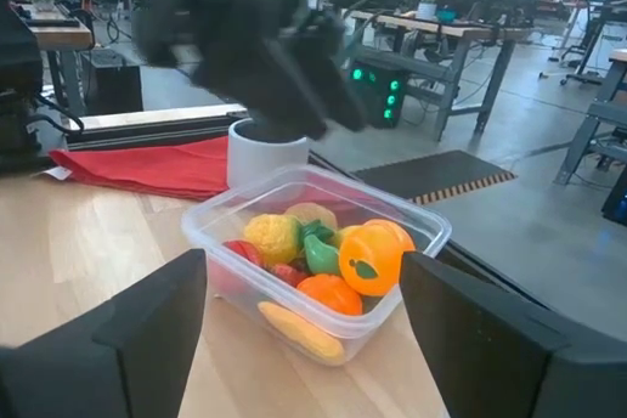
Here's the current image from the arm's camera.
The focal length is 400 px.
How far is the fingertip position from the toy orange located at (373,247) in cm? Reply in plain English.
Answer:
Around 18.6 cm, I'd say.
Which one's nearer to the gripper jaws — the fruit located at (322,287) or the tupperware? Reply in plain English.
Answer:
Nearer: the tupperware
